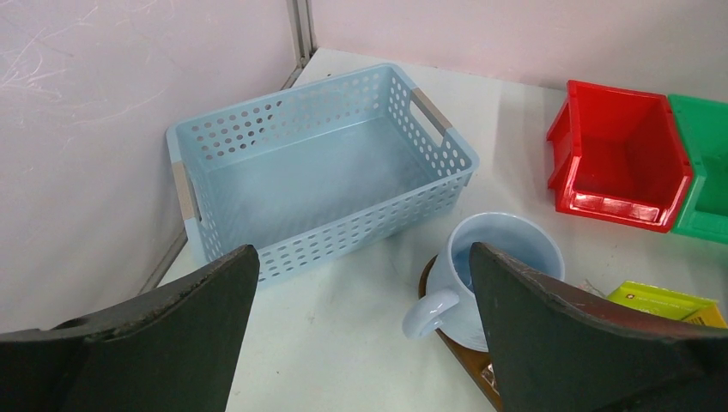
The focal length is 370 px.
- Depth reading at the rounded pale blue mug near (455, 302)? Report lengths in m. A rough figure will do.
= 0.28
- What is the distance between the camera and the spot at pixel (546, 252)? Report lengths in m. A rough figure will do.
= 0.30
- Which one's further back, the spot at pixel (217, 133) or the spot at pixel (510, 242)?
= spot at pixel (217, 133)
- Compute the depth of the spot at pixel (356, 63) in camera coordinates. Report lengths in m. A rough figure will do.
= 0.64
